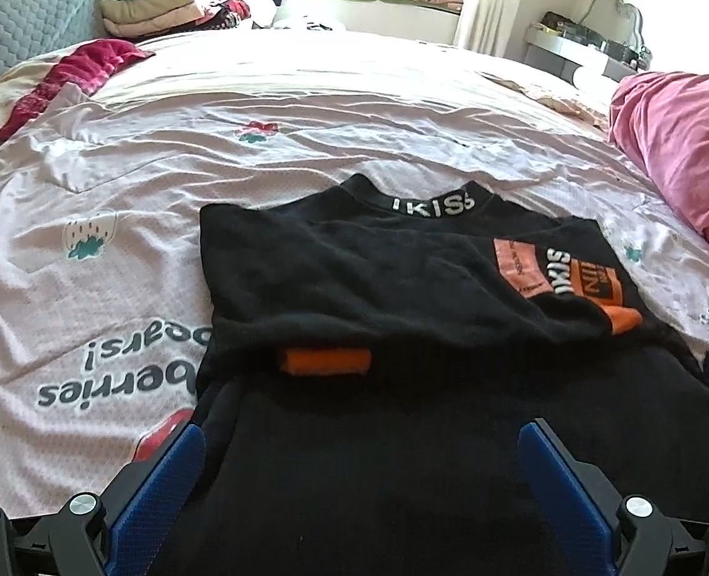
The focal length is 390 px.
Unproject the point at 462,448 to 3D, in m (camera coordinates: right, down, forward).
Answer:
(0.056, 0.082, 0.182)

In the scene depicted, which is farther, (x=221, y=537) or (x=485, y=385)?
(x=485, y=385)

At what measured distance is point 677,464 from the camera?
0.173 m

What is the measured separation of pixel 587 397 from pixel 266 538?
0.214 m

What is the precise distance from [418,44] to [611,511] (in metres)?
1.720

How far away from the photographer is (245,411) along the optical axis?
179mm

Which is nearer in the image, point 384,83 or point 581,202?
point 581,202

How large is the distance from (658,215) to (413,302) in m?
0.575

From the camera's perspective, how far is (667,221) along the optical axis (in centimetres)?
50.6

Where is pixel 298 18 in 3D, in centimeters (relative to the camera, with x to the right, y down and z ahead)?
(-35.7, -175.0, 204.2)

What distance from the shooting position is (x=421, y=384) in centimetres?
21.7

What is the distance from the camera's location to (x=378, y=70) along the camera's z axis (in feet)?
2.819

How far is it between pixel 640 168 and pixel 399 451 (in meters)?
0.828

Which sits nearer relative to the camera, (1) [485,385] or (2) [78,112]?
(1) [485,385]

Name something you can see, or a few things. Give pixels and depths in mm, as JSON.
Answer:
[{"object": "red cloth", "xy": [78, 70], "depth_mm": 614}, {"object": "white-lettered collar", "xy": [432, 203], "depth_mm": 373}, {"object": "pink strawberry-print bedspread", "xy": [46, 296], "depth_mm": 241}]

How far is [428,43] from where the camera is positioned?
1.449 m

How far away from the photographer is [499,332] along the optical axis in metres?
0.233

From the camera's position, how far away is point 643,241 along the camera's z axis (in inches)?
15.89
